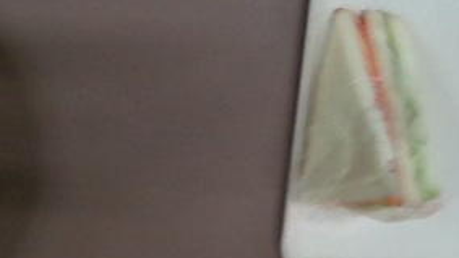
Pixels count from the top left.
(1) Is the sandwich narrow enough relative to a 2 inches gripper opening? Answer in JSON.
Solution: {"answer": false}
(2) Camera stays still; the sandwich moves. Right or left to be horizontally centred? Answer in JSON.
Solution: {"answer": "left"}
